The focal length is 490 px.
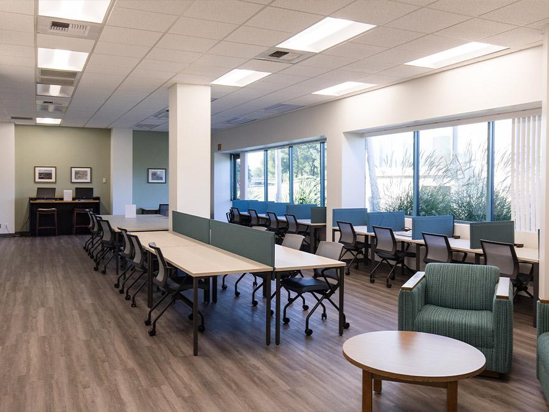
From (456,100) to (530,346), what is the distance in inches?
130

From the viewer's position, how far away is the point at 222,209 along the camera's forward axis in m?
15.0

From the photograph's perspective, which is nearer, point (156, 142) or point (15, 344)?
point (15, 344)

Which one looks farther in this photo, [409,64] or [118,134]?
[118,134]

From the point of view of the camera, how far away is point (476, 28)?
15.0ft

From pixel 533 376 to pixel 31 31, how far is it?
5.20 m

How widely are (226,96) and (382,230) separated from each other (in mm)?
3452

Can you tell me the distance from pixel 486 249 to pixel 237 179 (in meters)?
10.4

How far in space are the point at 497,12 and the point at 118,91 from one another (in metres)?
5.70

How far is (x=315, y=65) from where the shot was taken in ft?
19.9

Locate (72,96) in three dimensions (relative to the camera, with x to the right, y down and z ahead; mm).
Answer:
(-3402, -1852, 8293)

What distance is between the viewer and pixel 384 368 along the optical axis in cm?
257

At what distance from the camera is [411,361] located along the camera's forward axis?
2.69 m

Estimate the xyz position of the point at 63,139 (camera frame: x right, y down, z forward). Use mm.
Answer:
(-5595, -1756, 13079)

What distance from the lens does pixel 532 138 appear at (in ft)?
19.2

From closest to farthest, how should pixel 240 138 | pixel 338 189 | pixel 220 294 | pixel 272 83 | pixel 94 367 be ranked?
pixel 94 367 < pixel 220 294 < pixel 272 83 < pixel 338 189 < pixel 240 138

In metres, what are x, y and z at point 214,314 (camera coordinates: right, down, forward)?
(-0.62, 1.13, 5.10)

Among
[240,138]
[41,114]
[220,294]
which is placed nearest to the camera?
[220,294]

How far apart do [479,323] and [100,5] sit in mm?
3948

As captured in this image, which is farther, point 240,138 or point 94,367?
point 240,138

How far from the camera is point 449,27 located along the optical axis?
15.0 feet

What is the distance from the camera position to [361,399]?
307 cm

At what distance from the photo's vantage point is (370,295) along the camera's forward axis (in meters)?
5.97
